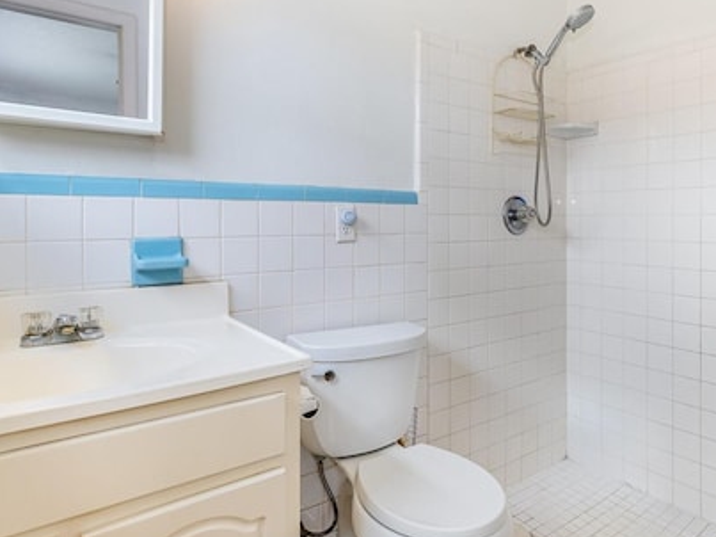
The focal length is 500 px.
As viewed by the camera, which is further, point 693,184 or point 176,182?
point 693,184

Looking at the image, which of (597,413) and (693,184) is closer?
(693,184)

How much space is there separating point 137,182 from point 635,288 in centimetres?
186

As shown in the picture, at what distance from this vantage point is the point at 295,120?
1552 mm

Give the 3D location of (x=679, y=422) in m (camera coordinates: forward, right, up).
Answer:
(1.88, 1.28, -0.61)

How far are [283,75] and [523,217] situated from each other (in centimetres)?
115

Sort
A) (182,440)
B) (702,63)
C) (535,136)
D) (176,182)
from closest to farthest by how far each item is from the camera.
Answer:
(182,440)
(176,182)
(702,63)
(535,136)

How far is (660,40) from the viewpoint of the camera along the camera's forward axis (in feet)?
6.00

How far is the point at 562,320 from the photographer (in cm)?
226

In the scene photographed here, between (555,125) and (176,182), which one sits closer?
(176,182)

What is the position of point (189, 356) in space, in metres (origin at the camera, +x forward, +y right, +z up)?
(1.17, -0.36, -0.19)

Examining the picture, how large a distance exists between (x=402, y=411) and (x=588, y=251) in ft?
3.95

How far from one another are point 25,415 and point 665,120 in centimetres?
214

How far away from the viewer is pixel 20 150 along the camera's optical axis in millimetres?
1242

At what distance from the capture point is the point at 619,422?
6.88ft

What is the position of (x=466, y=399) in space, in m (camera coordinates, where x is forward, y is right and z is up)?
(1.97, 0.44, -0.51)

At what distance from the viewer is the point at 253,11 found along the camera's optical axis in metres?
1.46

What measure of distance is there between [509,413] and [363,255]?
0.98 meters

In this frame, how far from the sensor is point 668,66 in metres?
1.80

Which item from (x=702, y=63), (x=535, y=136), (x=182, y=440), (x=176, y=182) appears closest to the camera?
(x=182, y=440)

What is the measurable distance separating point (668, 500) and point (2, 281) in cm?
233

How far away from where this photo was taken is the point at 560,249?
2.23 metres

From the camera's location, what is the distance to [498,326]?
2036mm
